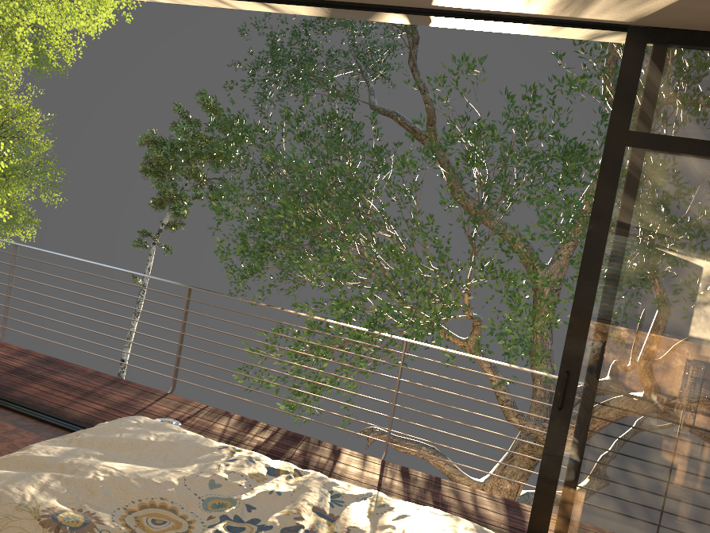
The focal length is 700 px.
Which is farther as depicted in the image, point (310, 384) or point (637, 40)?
point (310, 384)

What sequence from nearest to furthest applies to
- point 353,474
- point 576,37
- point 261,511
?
point 261,511, point 576,37, point 353,474

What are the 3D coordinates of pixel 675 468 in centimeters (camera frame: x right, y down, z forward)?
(131, 83, 279)

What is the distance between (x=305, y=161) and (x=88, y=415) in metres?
3.99

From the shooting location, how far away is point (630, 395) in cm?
286

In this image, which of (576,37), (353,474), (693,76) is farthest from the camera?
(353,474)

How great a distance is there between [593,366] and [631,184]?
784mm

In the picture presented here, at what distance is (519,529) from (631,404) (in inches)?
46.6

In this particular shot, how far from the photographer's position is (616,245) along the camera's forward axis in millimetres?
2884

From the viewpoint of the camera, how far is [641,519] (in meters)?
2.85

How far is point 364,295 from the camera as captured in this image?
7473mm

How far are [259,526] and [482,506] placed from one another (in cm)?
219

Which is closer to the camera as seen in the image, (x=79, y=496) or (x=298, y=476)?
(x=79, y=496)

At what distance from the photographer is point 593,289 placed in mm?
2917

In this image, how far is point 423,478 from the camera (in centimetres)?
419

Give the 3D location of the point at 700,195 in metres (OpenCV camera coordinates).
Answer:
(1.40, -0.29, 2.75)

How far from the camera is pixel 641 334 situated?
112 inches

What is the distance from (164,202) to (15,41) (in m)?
10.2

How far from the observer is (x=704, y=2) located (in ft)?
7.28

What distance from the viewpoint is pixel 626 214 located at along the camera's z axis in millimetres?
2868

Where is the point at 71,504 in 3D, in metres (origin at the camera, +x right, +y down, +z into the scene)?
(-0.76, 0.64, 1.96)

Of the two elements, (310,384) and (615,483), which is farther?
(310,384)

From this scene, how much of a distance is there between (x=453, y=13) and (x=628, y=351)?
5.57 ft
